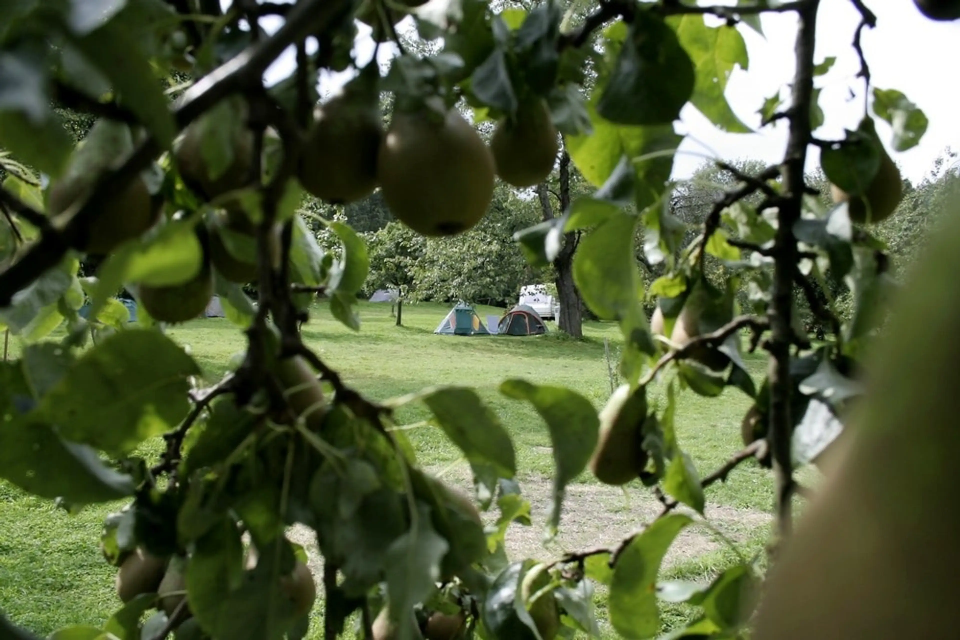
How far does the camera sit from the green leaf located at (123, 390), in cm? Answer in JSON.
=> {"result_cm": 67.1}
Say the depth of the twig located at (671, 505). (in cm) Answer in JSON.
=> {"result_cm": 89.3}
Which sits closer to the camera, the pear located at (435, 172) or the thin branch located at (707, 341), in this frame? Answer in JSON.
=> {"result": "pear"}
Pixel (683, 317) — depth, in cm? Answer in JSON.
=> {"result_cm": 91.9}
